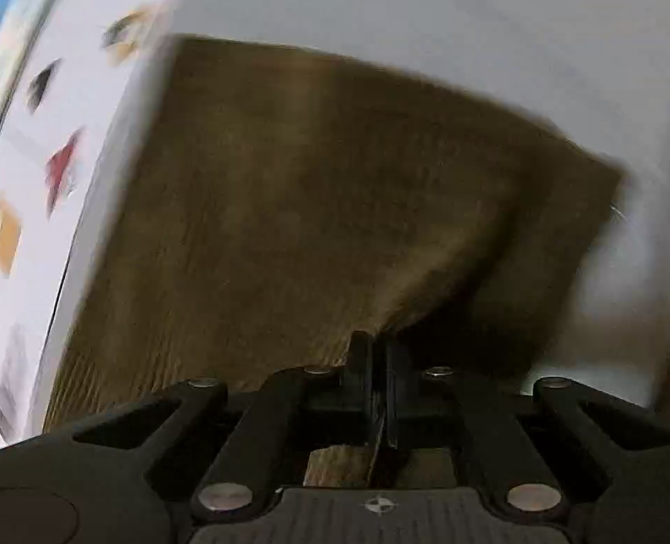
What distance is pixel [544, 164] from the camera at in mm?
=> 184 mm
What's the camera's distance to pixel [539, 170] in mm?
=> 183 mm
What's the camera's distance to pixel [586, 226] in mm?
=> 177 mm
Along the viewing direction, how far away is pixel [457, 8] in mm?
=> 229 mm
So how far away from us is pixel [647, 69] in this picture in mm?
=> 176 mm
